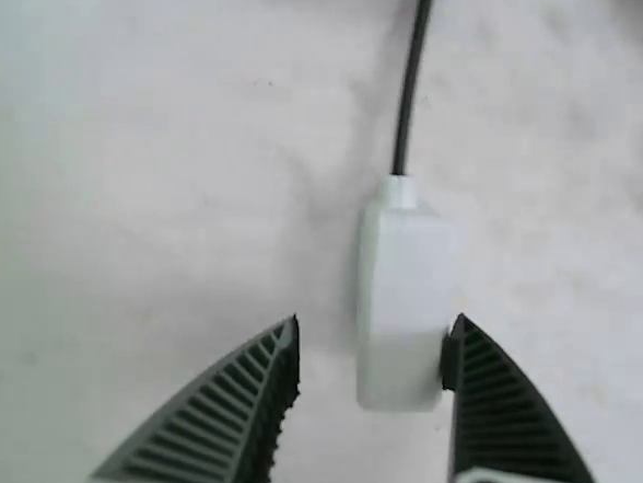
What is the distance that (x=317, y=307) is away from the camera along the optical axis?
0.486 feet

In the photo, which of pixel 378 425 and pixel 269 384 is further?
pixel 378 425

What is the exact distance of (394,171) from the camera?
0.424 ft

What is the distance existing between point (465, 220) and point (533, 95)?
36 millimetres

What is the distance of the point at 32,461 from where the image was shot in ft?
0.575

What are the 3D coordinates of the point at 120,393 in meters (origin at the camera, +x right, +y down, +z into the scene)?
(-0.065, 0.050, 0.163)

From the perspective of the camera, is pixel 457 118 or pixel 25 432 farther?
pixel 25 432

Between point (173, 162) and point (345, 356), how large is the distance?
77 mm

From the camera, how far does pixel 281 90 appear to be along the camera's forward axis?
127mm

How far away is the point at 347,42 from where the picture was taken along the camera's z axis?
4.80 inches

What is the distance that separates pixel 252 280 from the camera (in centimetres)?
14.6

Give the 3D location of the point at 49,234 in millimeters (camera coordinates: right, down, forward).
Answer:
(-78, -2, 144)

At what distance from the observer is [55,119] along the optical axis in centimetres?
13.2

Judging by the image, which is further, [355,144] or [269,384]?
[355,144]

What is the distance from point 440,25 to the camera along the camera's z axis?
12.0cm

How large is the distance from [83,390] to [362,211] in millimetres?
109

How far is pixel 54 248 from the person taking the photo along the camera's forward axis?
145mm

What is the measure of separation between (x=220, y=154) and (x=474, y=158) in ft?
0.222

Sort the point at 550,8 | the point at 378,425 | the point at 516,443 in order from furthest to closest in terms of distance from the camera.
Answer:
the point at 378,425 > the point at 550,8 > the point at 516,443

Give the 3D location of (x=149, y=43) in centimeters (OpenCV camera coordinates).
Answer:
(-4.3, -4.9, 12.4)

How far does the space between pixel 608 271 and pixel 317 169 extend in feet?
0.285

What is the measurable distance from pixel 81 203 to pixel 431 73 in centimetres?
10.1

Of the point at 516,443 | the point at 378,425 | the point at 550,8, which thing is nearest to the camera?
the point at 516,443
